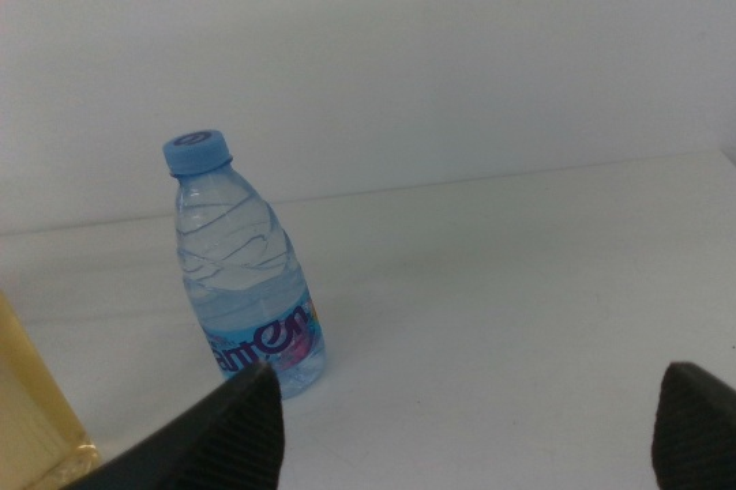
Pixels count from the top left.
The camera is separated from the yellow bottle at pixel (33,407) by 33 cm.
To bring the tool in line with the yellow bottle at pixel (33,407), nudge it left.
